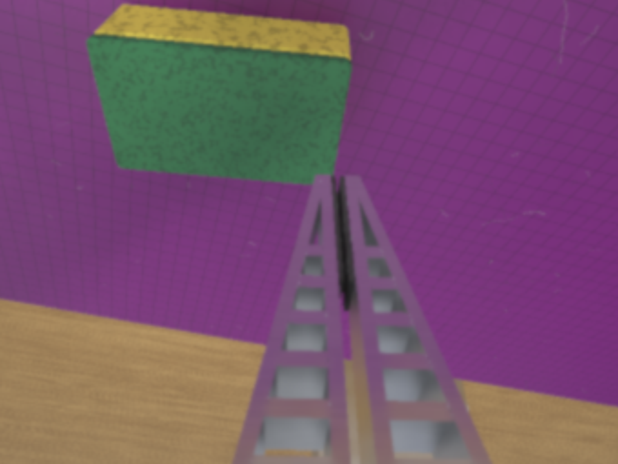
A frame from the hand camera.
Tell me the distance from the camera to the sponge located at (222, 93). I need it in inches. A rough figure will do. Digits only.
=> 7
Estimate the real-world distance between pixel (613, 2) and the sponge located at (222, 93). I need it in inches. A rough figure will do. Digits only.
=> 7
Roughly how far is pixel (453, 119) from pixel (471, 370) in the actual scene in inches? A rough figure will do. Digits only.
=> 12
Depth order question: does pixel (569, 33) come after pixel (586, 344) going away from the camera?
=> no
Tell me which of pixel (466, 46) and pixel (471, 370) sits nearer to the lens.
=> pixel (466, 46)
Calculate the distance from pixel (569, 33) to pixel (586, 344). I need it in inches. A rough figure will do. Digits only.
=> 12
